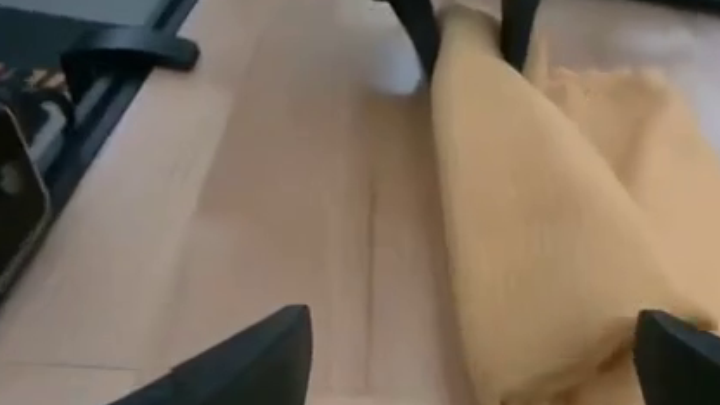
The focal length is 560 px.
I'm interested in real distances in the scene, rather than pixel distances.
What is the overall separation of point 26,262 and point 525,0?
260 mm

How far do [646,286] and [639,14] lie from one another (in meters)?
0.424

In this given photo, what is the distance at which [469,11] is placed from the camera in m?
0.325

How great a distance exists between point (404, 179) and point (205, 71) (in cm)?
12.4

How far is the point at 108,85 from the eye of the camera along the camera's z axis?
279mm

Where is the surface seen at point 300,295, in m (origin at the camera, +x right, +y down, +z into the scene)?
(-0.020, 0.032, 0.193)

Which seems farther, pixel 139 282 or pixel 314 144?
pixel 314 144

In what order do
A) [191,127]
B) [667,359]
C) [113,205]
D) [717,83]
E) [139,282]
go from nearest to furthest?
[667,359]
[139,282]
[113,205]
[191,127]
[717,83]

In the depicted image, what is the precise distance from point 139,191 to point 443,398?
0.138m

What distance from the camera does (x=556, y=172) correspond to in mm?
197

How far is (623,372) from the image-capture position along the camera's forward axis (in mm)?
158

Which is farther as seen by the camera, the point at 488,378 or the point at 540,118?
the point at 540,118

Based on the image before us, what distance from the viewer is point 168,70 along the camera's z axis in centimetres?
29.7

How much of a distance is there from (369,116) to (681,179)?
6.28 inches

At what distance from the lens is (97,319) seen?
0.177m

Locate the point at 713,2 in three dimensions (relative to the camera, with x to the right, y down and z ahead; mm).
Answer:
(347, -197, 522)

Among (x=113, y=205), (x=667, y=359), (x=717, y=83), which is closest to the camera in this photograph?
(x=667, y=359)

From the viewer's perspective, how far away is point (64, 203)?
0.700ft

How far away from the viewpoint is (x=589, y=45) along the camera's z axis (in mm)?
413

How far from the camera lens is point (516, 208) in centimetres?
19.4

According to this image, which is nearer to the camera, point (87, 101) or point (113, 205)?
point (113, 205)

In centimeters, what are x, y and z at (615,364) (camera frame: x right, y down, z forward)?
(7.6, 4.8, 15.7)

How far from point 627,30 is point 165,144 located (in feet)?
1.265
